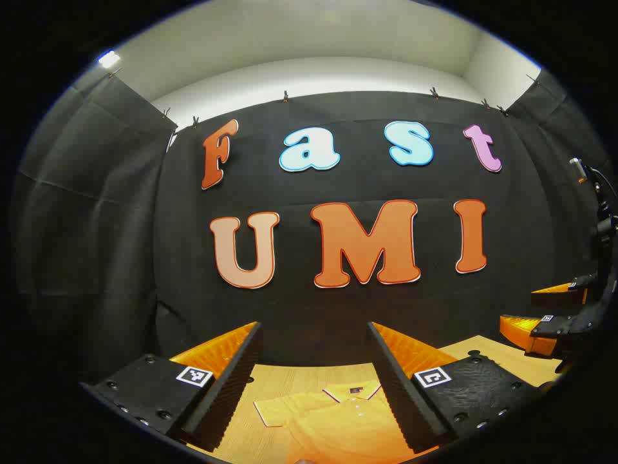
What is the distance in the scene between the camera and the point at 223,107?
44.43 inches

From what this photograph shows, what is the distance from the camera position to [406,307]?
2.140ft

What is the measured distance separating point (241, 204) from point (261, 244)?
0.731ft

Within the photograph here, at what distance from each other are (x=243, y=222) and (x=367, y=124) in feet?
2.397

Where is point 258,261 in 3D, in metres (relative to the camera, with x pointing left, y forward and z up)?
(0.193, 0.763, -0.126)

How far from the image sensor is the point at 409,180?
701mm

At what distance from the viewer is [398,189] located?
2.304 feet

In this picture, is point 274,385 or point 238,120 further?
point 238,120

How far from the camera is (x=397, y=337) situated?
0.365 feet

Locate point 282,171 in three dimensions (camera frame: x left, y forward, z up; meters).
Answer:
(0.111, 0.829, 0.291)

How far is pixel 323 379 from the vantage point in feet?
1.871

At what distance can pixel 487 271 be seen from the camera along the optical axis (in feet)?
2.059

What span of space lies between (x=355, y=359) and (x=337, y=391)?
0.216m

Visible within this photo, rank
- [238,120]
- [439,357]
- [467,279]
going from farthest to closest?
[238,120]
[467,279]
[439,357]

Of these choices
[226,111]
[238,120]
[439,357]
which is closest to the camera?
[439,357]

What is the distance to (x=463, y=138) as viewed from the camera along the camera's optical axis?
0.685 meters

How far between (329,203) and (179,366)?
704 mm

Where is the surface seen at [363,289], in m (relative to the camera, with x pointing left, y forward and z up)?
(-0.190, 0.678, -0.229)

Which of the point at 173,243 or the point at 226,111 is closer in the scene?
the point at 173,243

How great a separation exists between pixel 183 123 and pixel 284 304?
1.589 m

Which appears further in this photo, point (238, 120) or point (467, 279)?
point (238, 120)

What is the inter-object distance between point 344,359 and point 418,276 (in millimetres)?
470

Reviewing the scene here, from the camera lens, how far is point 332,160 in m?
0.785
